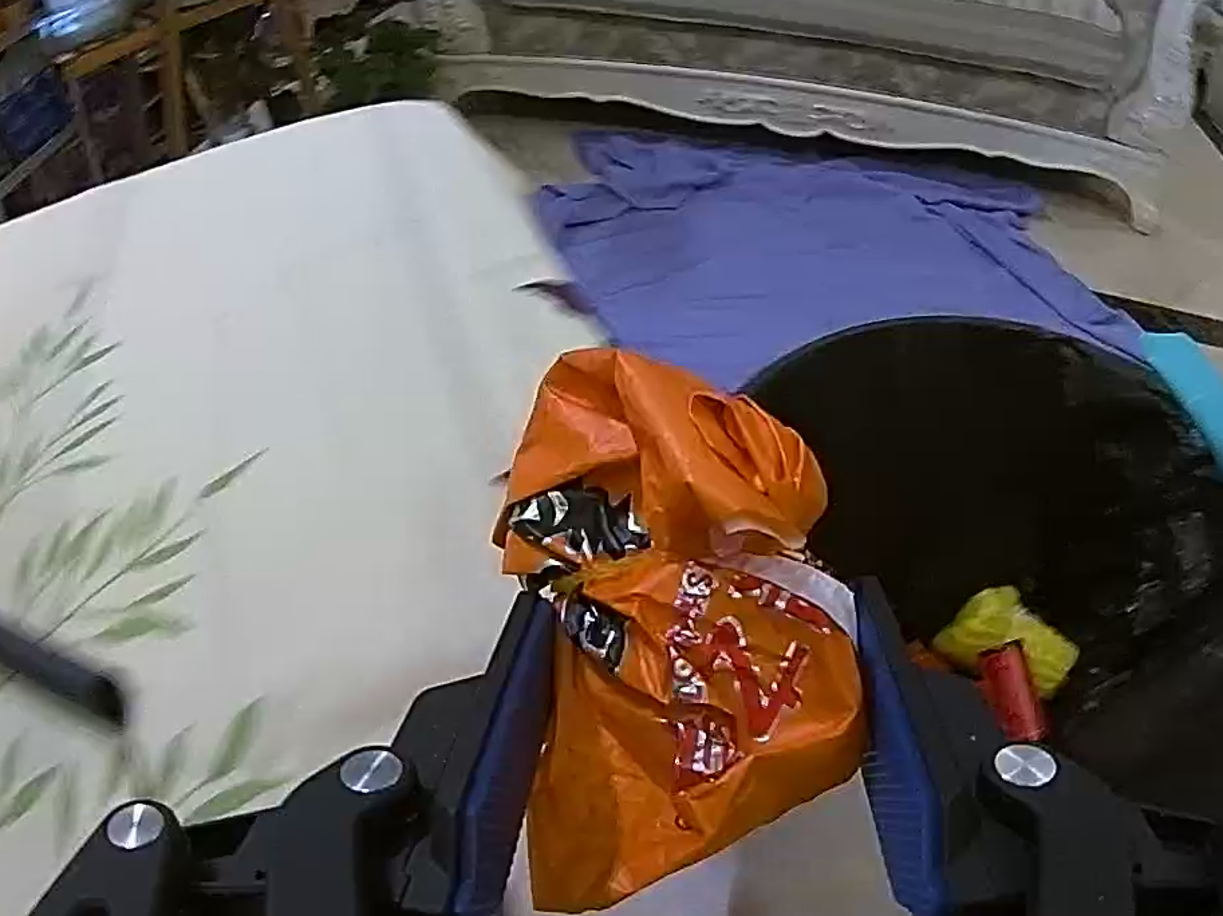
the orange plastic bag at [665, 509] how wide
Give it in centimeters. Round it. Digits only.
4

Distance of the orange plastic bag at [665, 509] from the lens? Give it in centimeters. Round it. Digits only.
10

